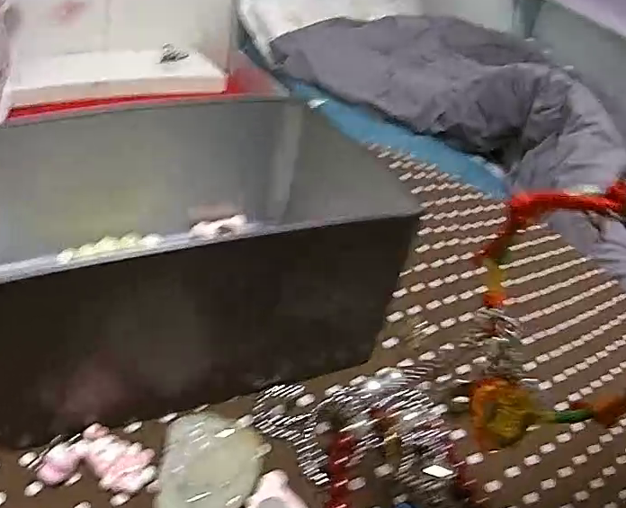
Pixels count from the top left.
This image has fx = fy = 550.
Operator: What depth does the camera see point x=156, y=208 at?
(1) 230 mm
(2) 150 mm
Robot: 1
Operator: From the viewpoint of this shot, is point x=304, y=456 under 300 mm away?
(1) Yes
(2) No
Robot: 1
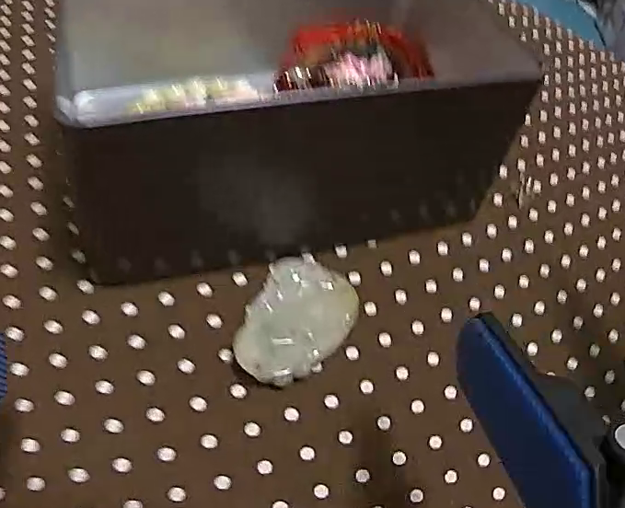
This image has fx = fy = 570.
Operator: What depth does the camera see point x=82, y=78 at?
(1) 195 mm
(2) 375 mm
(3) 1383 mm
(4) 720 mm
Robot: 1
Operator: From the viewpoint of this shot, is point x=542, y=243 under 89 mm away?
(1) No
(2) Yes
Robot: 1
